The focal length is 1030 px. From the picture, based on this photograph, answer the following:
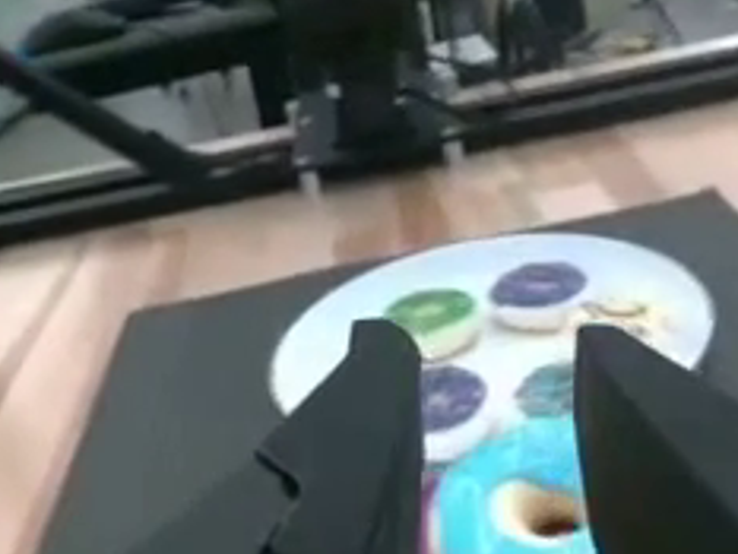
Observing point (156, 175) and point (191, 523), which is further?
point (156, 175)

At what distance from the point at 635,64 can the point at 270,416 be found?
0.492 meters

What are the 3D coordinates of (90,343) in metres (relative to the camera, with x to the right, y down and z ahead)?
(-0.157, 0.037, 0.593)

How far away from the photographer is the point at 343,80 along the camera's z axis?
745 mm

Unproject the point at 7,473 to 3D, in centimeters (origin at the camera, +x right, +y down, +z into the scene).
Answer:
(-16.4, 8.9, 48.4)

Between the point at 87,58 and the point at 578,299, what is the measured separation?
773 millimetres

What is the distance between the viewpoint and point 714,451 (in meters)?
0.076

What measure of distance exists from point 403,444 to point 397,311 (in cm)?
42.2

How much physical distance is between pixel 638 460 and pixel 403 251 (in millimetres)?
534

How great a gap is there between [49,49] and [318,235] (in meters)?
0.582

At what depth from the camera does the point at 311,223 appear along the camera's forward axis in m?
0.694

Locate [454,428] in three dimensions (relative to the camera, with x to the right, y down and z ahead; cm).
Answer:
(3.4, 5.9, 40.8)

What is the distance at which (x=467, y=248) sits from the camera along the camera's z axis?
0.553m

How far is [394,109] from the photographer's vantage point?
75.3 centimetres

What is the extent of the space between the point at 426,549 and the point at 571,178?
0.377 m

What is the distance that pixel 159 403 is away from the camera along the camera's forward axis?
20.29 inches

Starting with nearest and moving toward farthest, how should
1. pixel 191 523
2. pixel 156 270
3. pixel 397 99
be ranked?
pixel 191 523 → pixel 156 270 → pixel 397 99

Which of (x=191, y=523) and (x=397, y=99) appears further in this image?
(x=397, y=99)

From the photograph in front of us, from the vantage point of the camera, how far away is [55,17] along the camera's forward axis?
1149 millimetres

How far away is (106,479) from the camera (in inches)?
18.26

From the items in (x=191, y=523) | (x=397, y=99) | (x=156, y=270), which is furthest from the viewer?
(x=397, y=99)

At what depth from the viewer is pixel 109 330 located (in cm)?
60.1
